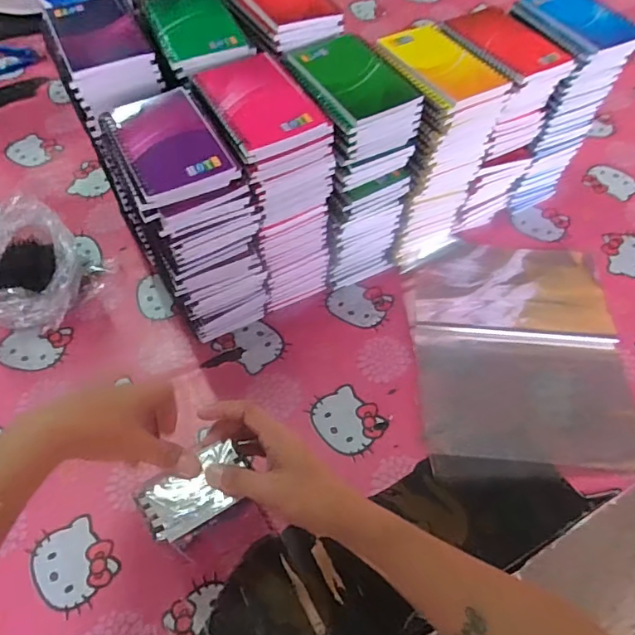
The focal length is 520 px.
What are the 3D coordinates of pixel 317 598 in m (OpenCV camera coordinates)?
(0.000, 0.277, 0.513)

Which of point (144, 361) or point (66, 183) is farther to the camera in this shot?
point (66, 183)

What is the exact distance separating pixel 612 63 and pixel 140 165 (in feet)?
1.805

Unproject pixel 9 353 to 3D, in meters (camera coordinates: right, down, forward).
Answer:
(-0.387, 0.045, 0.655)

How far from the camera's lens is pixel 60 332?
2.207 ft

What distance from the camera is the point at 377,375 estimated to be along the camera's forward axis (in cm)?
64.9

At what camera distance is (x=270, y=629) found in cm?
49.9

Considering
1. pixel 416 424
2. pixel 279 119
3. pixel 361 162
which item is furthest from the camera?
pixel 416 424

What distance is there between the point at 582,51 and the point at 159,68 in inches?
18.38

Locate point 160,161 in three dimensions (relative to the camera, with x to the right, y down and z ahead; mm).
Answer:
(-138, -137, 458)

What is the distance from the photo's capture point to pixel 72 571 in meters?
0.522

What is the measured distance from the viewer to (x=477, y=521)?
562mm

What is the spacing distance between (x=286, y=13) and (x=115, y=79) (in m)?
0.201

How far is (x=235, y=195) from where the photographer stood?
1.561 feet

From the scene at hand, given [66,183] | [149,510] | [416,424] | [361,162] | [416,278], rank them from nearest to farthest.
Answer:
1. [149,510]
2. [361,162]
3. [416,424]
4. [416,278]
5. [66,183]

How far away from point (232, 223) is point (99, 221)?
38.2 centimetres

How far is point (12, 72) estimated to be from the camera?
1025mm

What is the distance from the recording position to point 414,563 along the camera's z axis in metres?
0.395

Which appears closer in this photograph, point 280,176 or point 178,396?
point 280,176

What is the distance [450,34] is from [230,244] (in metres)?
0.357

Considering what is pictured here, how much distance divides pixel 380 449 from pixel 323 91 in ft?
1.284

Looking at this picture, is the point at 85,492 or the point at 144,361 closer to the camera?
the point at 85,492

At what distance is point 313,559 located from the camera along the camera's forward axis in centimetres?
53.1
